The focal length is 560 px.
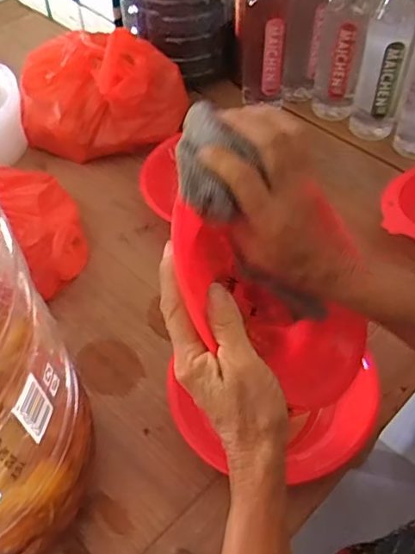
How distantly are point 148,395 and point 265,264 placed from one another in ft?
0.750

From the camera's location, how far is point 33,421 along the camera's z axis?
35.0 cm

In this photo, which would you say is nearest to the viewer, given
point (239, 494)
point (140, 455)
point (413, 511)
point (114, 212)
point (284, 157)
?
point (239, 494)

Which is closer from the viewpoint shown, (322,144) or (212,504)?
(212,504)

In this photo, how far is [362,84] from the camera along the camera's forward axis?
770 millimetres

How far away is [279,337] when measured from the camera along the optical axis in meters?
0.428

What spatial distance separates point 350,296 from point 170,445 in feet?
0.775

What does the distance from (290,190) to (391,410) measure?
0.285 metres

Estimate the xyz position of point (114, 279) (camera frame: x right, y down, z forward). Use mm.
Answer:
(-105, 3, 640)

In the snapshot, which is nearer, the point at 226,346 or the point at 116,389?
the point at 226,346

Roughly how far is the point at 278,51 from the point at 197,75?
0.147 meters

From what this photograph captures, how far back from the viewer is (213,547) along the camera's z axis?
0.471 m

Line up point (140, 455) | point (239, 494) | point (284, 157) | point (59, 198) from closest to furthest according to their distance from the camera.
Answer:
1. point (239, 494)
2. point (284, 157)
3. point (140, 455)
4. point (59, 198)

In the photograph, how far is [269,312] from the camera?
0.436 metres

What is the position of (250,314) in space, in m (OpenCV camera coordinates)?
(0.032, 0.029, 0.423)

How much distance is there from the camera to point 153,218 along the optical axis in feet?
2.282

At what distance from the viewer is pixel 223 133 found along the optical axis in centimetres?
37.4

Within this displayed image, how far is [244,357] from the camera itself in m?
0.331

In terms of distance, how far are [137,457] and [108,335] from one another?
13.8cm

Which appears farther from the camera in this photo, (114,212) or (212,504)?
(114,212)

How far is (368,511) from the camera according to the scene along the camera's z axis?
125.2 cm

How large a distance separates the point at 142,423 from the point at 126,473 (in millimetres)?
50

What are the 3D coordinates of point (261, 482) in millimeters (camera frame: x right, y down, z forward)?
(31, 120, 325)
